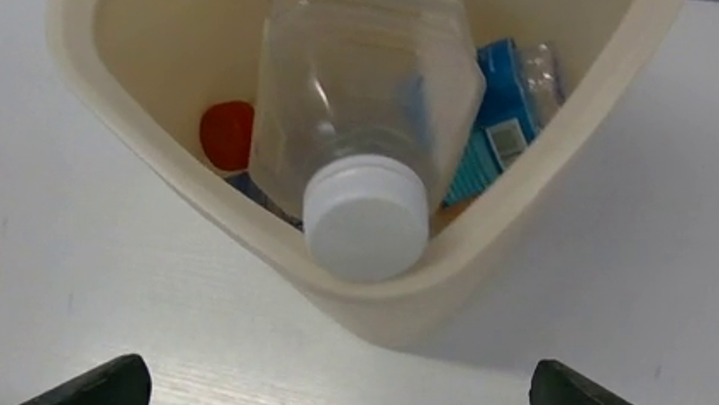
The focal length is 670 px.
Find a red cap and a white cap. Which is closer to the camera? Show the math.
Red cap: pixel (227, 134), depth ≈ 37.1 cm
White cap: pixel (366, 240), depth ≈ 21.4 cm
Comparison: 21.4 < 37.1
Closer: white cap
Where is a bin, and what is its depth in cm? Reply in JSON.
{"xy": [612, 72], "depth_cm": 24.1}
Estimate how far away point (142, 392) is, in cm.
15.0
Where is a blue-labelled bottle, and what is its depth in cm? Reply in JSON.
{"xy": [501, 123], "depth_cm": 31.8}
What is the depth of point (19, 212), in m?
0.53
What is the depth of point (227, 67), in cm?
34.7
